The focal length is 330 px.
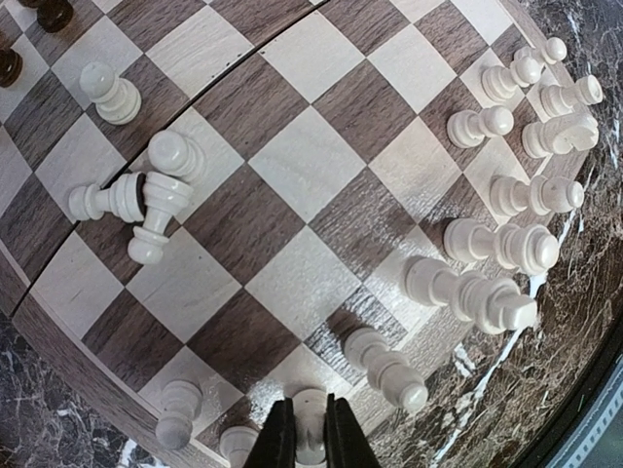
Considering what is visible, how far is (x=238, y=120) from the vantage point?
0.109 m

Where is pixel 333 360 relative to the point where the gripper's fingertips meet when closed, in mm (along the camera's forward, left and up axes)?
(28, -9, 7)

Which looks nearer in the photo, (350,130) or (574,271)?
(350,130)

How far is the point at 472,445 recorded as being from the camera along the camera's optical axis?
0.546ft

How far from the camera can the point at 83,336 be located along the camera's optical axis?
10.3 cm

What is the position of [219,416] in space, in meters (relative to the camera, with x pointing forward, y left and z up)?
(0.114, 0.032, -0.070)

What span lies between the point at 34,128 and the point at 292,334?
0.419 feet

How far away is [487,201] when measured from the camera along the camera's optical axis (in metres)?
0.128

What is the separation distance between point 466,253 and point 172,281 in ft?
0.346

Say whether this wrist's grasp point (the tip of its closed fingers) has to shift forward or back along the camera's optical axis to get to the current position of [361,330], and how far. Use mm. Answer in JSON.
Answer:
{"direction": "forward", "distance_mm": 28}

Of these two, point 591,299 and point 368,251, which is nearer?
point 368,251

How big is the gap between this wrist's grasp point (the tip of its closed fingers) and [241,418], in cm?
3.9

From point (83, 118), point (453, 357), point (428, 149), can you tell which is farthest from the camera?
point (453, 357)

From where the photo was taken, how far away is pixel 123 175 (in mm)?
93

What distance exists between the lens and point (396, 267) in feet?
0.400

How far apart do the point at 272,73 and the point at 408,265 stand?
0.087 m

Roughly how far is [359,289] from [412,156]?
0.054 m

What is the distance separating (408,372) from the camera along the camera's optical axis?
8.8 centimetres

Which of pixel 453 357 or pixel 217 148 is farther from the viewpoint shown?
pixel 453 357

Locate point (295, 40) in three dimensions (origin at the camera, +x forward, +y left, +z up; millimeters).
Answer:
(110, 3, 72)

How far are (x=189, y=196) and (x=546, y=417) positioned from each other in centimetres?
27.6

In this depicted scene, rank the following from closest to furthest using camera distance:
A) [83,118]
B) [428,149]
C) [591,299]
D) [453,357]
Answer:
1. [83,118]
2. [428,149]
3. [453,357]
4. [591,299]

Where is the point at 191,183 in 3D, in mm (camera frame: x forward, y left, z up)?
(102, 36, 16)

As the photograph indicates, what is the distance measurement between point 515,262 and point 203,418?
124 millimetres

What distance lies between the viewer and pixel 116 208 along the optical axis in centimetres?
9.1

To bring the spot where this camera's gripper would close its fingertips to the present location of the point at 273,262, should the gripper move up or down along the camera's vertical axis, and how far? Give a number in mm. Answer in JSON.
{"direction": "up", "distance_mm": 45}

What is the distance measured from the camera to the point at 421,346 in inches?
4.98
